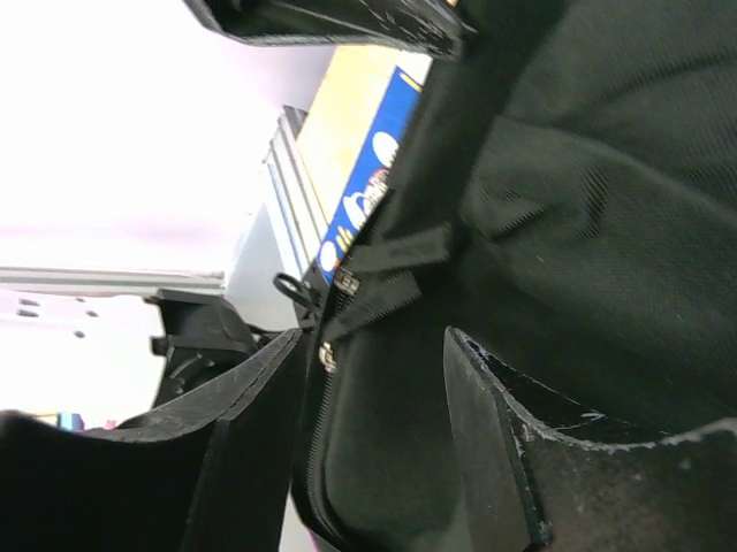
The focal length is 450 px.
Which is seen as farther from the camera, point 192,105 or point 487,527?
point 192,105

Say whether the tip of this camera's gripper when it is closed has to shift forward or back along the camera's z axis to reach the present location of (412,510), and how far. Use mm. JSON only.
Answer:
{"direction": "forward", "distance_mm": 47}

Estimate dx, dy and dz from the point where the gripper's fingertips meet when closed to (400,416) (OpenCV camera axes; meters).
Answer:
(0.010, 0.036, 0.032)

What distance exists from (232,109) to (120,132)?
0.376ft

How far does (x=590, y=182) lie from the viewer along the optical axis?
112mm

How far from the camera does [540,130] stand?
0.127m

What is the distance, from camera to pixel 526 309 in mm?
141

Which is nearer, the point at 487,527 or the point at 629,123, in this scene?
the point at 487,527

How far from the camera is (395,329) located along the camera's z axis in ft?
0.543

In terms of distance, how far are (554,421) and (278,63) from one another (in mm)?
475

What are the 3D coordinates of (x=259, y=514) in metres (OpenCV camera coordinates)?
(-0.023, 0.046, 0.089)

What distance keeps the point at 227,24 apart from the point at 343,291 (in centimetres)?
9.8

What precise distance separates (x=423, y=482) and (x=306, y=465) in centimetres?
5.0

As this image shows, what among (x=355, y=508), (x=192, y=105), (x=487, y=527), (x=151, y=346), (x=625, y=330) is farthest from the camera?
(x=192, y=105)

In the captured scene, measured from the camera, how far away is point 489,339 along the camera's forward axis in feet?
0.511

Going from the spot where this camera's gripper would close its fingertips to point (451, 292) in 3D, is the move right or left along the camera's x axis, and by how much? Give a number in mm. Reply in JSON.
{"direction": "right", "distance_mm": 27}

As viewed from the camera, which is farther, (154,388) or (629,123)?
(154,388)

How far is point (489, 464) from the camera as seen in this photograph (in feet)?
0.280

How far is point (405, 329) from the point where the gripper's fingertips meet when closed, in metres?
0.020

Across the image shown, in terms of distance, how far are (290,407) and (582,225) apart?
8.9 cm

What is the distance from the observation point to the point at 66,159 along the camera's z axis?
46.1 centimetres

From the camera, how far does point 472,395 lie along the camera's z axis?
10.0 centimetres

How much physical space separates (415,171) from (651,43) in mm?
70

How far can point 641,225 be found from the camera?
0.105 meters

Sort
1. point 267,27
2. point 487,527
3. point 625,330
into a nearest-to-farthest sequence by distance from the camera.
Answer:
point 487,527
point 625,330
point 267,27

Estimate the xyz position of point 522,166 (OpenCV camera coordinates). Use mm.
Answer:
(41, -33, 128)

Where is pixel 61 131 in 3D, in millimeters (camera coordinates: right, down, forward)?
(-310, -149, 438)
